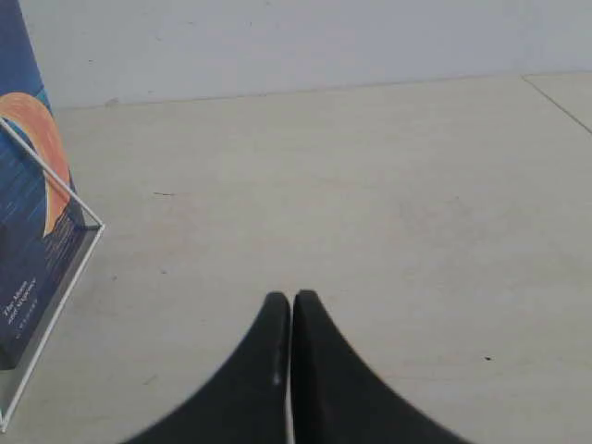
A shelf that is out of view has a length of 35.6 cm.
1. How far is the blue book at (28, 241) in front of your fingers, counting only the direction they point? (in metres)
0.197m.
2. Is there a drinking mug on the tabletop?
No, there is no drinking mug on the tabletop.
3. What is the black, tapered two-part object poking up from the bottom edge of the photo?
It is the pair of fingers of the gripper.
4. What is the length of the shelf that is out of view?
The shelf is 35.6 cm long.
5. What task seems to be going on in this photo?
It isn't clear, but it may involve placing or retrieving a book at the white rack on the left.
6. Which direction and how far sideways to align the fingertips with the blue book at (28, 241)? (in metres)
0.186m to the left.
